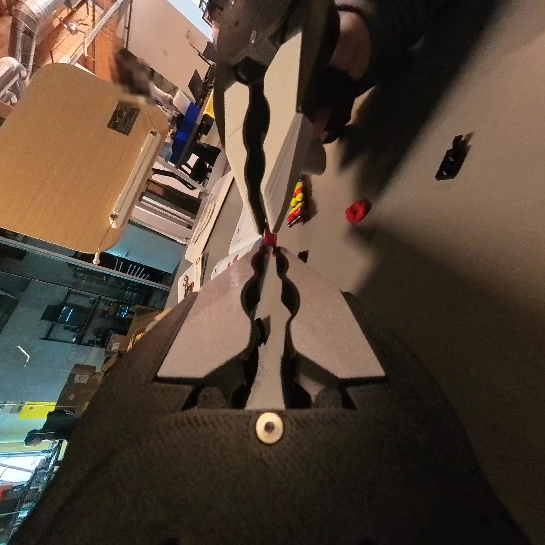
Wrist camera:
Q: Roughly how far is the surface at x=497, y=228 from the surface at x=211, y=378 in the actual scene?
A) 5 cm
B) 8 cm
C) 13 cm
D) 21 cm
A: C
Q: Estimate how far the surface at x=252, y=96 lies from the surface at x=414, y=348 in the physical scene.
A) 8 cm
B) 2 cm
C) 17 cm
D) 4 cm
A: C
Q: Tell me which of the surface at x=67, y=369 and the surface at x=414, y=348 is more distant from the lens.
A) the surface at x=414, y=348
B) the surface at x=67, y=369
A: B
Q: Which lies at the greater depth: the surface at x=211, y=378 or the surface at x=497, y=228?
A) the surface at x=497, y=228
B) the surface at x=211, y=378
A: A
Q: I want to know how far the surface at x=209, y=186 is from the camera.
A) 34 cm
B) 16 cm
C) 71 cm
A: C
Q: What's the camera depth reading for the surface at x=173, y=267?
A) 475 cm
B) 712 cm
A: A
